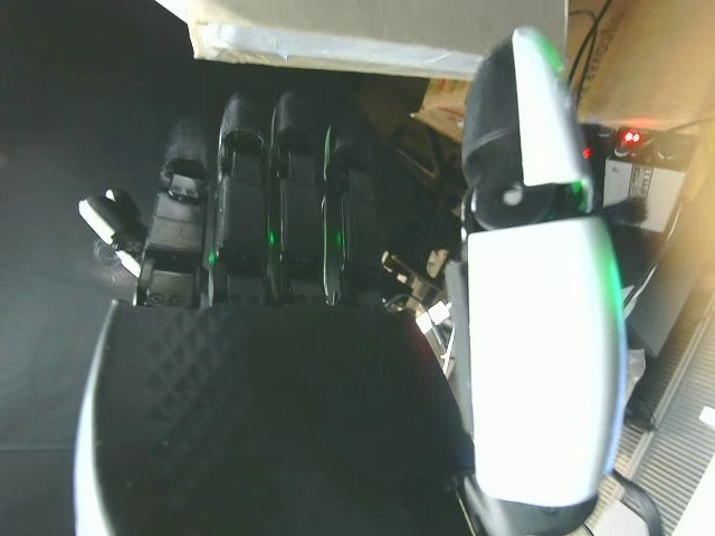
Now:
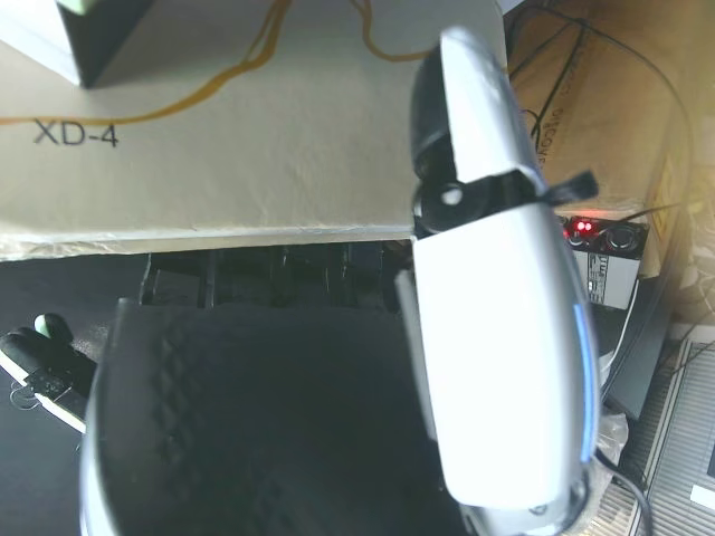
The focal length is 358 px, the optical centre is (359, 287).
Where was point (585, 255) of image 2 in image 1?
[630, 167]
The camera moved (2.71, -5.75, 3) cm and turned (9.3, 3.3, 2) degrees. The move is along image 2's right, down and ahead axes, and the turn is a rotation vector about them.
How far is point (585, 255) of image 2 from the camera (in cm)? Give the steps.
Match in image 1: (630, 167)
Lens distortion: too large to triangulate
Depth ≈ 53.4 cm
